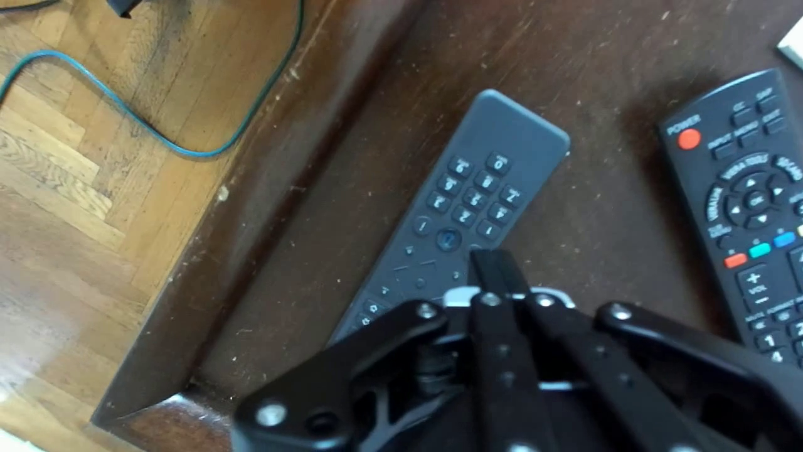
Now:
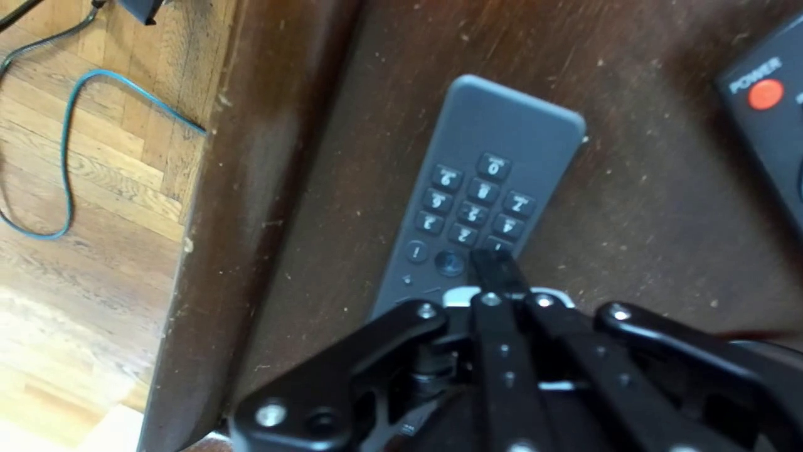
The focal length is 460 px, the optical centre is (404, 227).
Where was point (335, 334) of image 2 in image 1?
[324, 303]
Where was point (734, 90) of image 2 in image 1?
[669, 133]
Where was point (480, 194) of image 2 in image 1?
[484, 184]
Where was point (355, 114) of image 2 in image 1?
[386, 110]
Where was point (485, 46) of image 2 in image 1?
[497, 75]
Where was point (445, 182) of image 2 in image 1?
[459, 170]
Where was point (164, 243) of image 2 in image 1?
[82, 241]
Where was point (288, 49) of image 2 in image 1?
[354, 44]
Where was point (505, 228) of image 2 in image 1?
[498, 215]
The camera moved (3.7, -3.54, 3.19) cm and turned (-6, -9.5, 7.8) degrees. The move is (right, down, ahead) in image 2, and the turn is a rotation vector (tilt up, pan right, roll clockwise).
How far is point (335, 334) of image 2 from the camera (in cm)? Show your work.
In image 1: (324, 303)
Lens distortion: small
Corrected for the turn = (324, 303) rotated by (6, 9.5, -7.8) degrees = (409, 258)
Parallax in y = 258 - 334 = -76 px
Pixels from centre = 258 - 227 = 31 px
Depth = (focal length * move down - pixels from centre * move ahead) / parallax = (460 * (-3.54) - 31 * 3.19) / (-76) = (-1628.4 - 98.89) / (-76) = -1727.29 / (-76) = 22.7 cm
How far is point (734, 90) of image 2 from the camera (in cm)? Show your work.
In image 1: (669, 133)
Lens distortion: small
Corrected for the turn = (669, 133) rotated by (6, 9.5, -7.8) degrees = (772, 20)
Parallax in y = 20 - 90 = -70 px
Pixels from centre = 20 - 227 = -207 px
Depth = (focal length * move down - pixels from centre * move ahead) / parallax = (460 * (-3.54) - (-207) * 3.19) / (-70) = (-1628.4 - (-660.33)) / (-70) = -968.07 / (-70) = 13.8 cm
